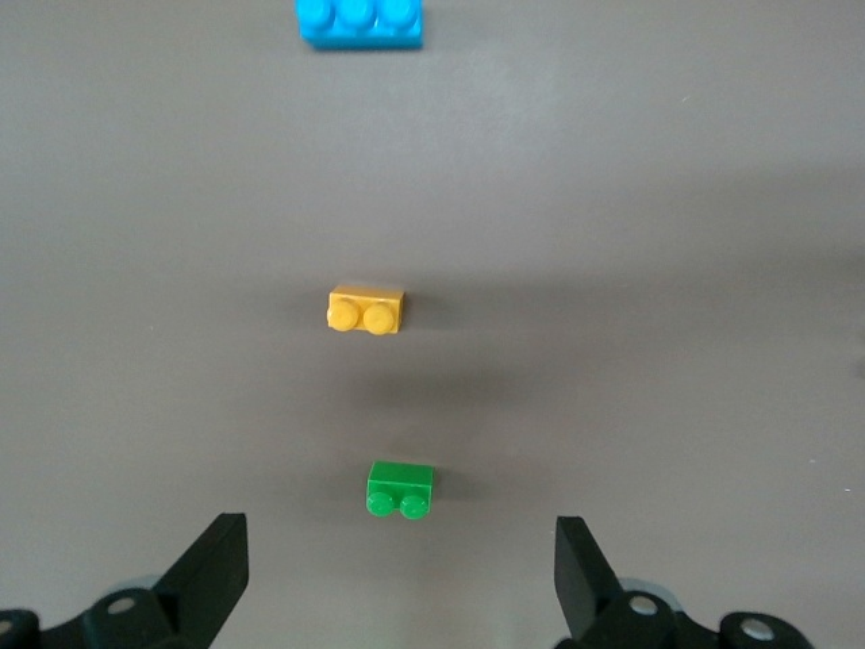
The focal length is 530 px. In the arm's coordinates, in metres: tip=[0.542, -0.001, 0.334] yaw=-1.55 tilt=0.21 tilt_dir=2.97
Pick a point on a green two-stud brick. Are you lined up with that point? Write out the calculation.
Green two-stud brick: at (398, 486)
Going straight down, the gripper lands at: (439, 289)
Error right in the picture ≈ -0.043 m
Error up in the picture ≈ -0.185 m
Picture right, in the arm's axes = (cos(yaw), sin(yaw)) = (cos(-1.55), sin(-1.55)) = (0.021, -1.000)
Picture up, in the arm's axes = (-sin(yaw), cos(yaw)) = (1.000, 0.021)
Move = error right · picture right + error up · picture up = -0.043 · (0.021, -1.000) + (-0.185) · (1.000, 0.021) = (-0.186, 0.039) m
Goal = tip + move = (0.542, -0.001) + (-0.186, 0.039) = (0.356, 0.038) m
Length of the move = √((-0.186)² + 0.039²) = 0.190 m
Lined up (within 0.02 m)? 0.190 ≥ 0.02, so no
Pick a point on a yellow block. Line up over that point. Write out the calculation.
Yellow block: at (356, 307)
Going straight down, the gripper lands at: (439, 289)
Error right in the picture ≈ -0.070 m
Error up in the picture ≈ -0.005 m
Picture right, in the arm's axes = (cos(yaw), sin(yaw)) = (cos(-1.55), sin(-1.55)) = (0.021, -1.000)
Picture up, in the arm's axes = (-sin(yaw), cos(yaw)) = (1.000, 0.021)
Move = error right · picture right + error up · picture up = -0.070 · (0.021, -1.000) + (-0.005) · (1.000, 0.021) = (-0.006, 0.070) m
Goal = tip + move = (0.542, -0.001) + (-0.006, 0.070) = (0.536, 0.069) m
Length of the move = √((-0.006)² + 0.070²) = 0.070 m
Lined up to begin with (within 0.02 m)? 0.070 ≥ 0.02, so no
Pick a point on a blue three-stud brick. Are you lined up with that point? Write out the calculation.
Blue three-stud brick: at (331, 23)
Going straight down, the gripper lands at: (439, 289)
Error right in the picture ≈ -0.077 m
Error up in the picture ≈ 0.219 m
Picture right, in the arm's axes = (cos(yaw), sin(yaw)) = (cos(-1.55), sin(-1.55)) = (0.021, -1.000)
Picture up, in the arm's axes = (-sin(yaw), cos(yaw)) = (1.000, 0.021)
Move = error right · picture right + error up · picture up = -0.077 · (0.021, -1.000) + 0.219 · (1.000, 0.021) = (0.217, 0.082) m
Goal = tip + move = (0.542, -0.001) + (0.217, 0.082) = (0.759, 0.081) m
Length of the move = √(0.217² + 0.082²) = 0.232 m
Lined up (within 0.02 m)? 0.232 ≥ 0.02, so no
